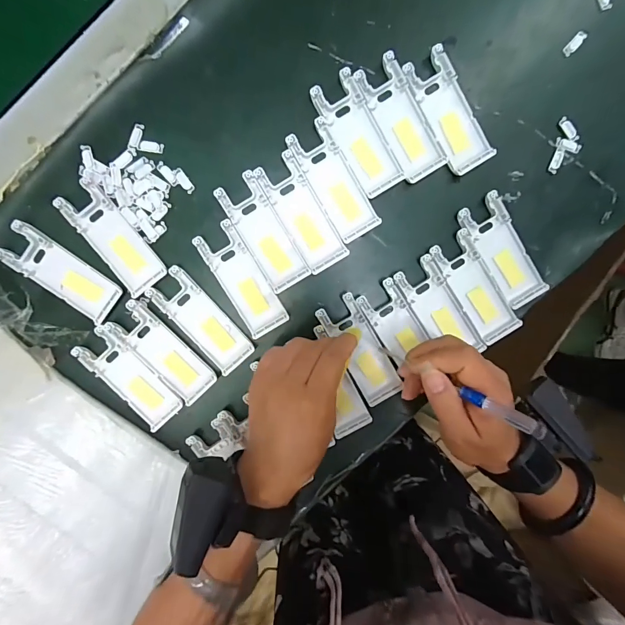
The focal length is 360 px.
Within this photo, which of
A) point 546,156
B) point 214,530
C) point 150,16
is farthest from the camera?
point 546,156

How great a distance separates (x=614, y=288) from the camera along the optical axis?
1009 millimetres

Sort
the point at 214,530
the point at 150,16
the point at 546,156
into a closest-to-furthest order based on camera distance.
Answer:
1. the point at 214,530
2. the point at 150,16
3. the point at 546,156

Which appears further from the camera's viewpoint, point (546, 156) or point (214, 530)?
point (546, 156)

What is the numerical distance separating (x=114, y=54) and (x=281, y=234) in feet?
0.664

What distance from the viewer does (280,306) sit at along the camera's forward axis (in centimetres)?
33.6

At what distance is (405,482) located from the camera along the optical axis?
59.3cm

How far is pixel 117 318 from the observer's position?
1.072 ft

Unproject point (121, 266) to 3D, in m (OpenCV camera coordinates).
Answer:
(-0.172, -0.041, 0.323)

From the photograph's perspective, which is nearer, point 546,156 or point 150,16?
point 150,16

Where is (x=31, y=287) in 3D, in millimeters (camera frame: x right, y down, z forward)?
(-253, -23, 323)

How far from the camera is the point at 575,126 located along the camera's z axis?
329 millimetres

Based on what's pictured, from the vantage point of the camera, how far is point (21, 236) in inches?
12.25

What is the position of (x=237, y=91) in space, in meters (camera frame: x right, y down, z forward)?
(-0.066, -0.194, 0.316)

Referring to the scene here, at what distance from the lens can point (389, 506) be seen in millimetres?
575

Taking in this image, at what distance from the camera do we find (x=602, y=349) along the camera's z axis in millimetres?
1075

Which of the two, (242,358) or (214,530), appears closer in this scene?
(214,530)

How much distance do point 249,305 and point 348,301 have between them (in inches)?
3.63

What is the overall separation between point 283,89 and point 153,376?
287mm

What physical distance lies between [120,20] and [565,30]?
0.385 m

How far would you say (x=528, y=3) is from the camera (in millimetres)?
316

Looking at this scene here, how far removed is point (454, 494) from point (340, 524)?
193mm

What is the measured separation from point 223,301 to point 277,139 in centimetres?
15.4
